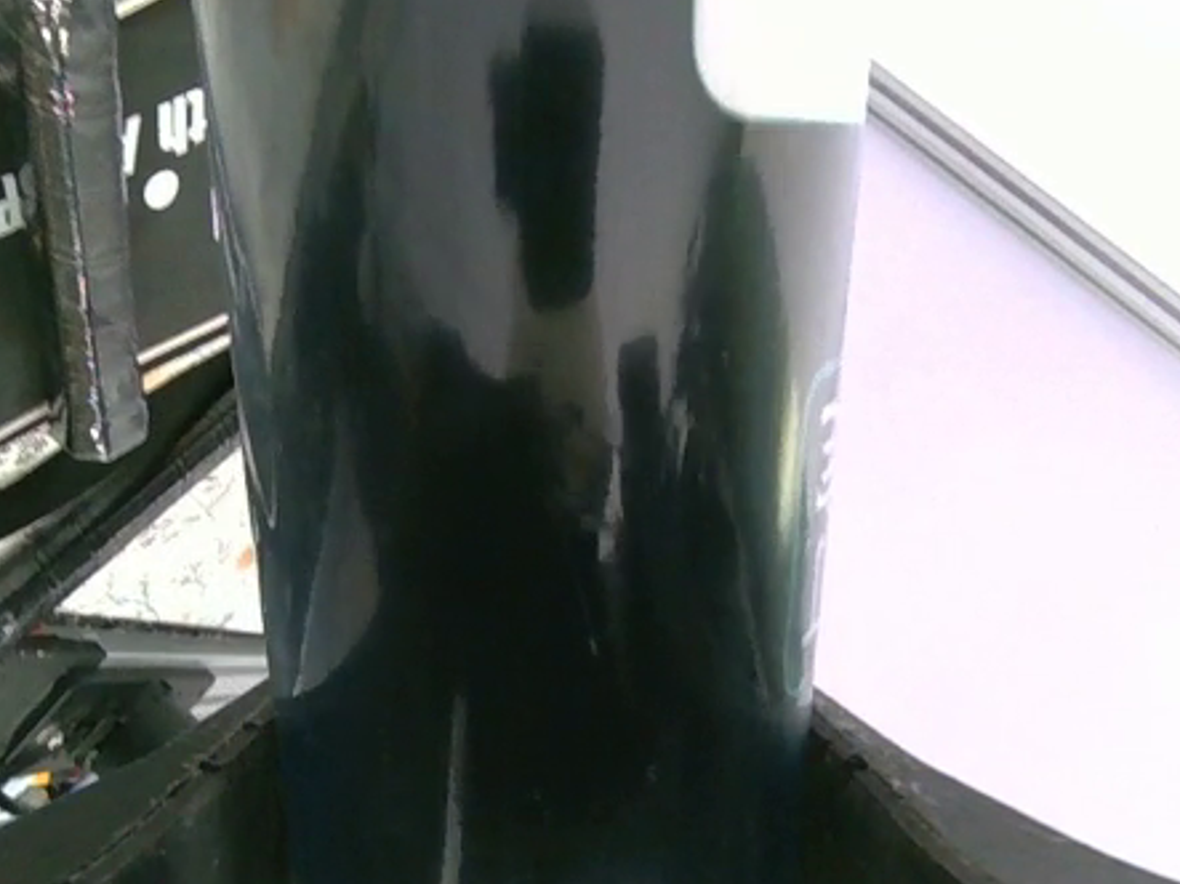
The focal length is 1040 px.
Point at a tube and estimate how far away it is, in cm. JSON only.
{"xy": [539, 283], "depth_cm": 7.5}
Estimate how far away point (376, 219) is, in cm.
7.5
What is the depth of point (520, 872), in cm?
9.4
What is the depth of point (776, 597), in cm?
9.4
